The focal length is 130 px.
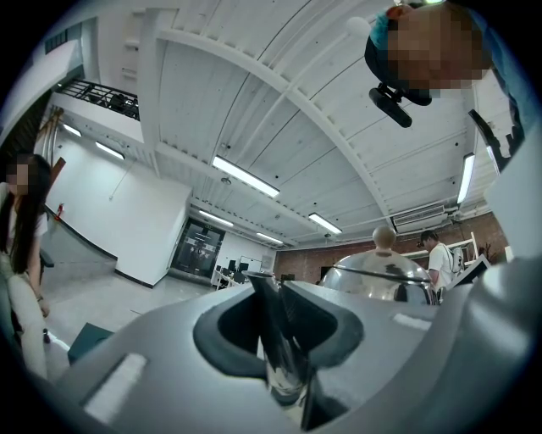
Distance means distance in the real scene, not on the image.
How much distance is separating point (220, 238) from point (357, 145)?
189.57 inches

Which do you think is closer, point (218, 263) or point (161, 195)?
point (161, 195)

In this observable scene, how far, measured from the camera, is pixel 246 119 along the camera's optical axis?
56.72 inches

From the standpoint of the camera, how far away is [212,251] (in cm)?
435.5

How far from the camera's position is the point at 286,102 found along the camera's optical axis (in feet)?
3.84

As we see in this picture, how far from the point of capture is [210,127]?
1.60 metres

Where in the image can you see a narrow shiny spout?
(284,373)

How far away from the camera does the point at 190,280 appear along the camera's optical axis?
12.302ft

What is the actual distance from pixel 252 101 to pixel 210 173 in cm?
159.7

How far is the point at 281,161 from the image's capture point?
2025 millimetres

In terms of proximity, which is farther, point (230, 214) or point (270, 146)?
point (230, 214)

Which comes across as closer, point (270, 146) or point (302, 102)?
point (302, 102)

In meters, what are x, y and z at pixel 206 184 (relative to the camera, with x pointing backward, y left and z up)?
(-3.031, 1.723, 0.901)

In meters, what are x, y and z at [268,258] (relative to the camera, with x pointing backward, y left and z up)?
(-5.155, 0.206, -1.607)

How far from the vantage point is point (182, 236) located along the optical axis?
13.022 feet

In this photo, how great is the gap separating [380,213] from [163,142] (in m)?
5.06

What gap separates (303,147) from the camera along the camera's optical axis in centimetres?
169.3

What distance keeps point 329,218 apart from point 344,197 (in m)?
1.05
